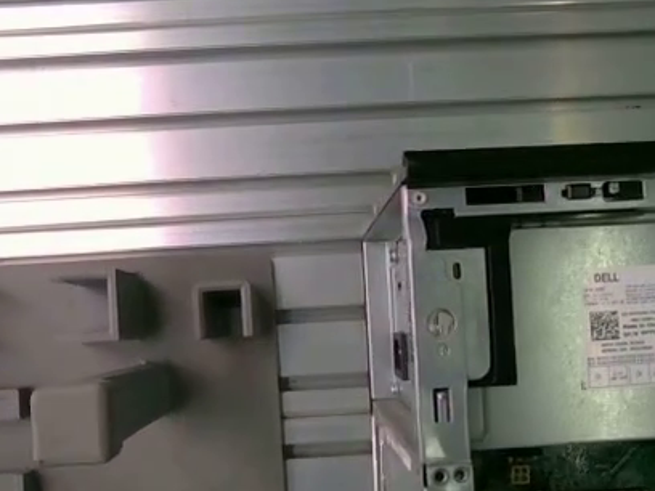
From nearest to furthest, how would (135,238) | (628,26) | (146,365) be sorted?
(146,365), (135,238), (628,26)

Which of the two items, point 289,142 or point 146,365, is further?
point 289,142

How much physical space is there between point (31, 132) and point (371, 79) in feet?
0.674

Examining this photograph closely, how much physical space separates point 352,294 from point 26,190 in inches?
7.98

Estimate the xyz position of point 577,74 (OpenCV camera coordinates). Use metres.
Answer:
(0.152, -0.103, 0.398)

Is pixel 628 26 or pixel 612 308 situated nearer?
pixel 612 308

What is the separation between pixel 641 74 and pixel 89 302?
35.8 cm

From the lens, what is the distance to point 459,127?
39.1 cm

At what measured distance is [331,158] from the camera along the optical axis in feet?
1.264

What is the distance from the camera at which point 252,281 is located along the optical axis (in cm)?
37.1

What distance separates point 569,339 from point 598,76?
23.9 centimetres

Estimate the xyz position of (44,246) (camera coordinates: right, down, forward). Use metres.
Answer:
(-0.167, 0.001, 0.373)

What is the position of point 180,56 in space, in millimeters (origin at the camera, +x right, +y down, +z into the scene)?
(-88, -112, 390)

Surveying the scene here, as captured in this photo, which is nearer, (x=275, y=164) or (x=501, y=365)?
(x=501, y=365)

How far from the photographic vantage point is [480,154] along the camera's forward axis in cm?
21.3

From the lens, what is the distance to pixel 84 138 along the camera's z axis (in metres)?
0.382

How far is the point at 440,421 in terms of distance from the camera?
202mm

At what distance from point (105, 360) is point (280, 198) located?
0.454 feet

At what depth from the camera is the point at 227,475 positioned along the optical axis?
0.355 m

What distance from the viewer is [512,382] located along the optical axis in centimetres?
20.8

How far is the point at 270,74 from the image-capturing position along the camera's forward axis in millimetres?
390

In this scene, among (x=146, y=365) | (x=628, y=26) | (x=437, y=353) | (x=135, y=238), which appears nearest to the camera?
(x=437, y=353)

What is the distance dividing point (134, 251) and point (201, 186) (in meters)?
0.055
